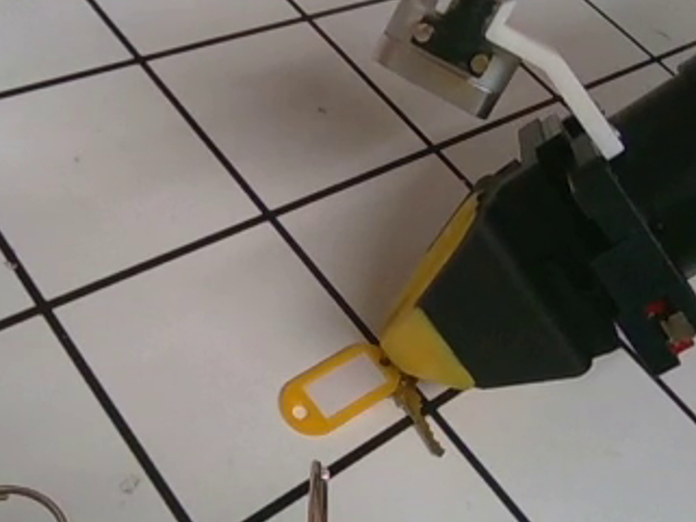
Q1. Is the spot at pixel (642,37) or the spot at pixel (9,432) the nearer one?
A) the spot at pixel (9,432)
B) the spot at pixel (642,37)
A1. A)

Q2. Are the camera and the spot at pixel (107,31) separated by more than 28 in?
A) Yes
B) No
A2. B)

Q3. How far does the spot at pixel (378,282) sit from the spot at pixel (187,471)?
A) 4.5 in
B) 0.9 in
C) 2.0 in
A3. A)

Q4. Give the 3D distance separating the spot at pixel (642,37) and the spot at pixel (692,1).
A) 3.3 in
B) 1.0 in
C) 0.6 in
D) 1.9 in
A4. A)

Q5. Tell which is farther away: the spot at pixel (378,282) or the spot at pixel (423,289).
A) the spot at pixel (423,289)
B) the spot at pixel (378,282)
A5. B)

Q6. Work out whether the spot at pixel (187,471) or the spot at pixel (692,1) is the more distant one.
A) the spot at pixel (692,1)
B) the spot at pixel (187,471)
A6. A)

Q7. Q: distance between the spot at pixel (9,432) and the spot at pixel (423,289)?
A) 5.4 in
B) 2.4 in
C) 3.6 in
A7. A)

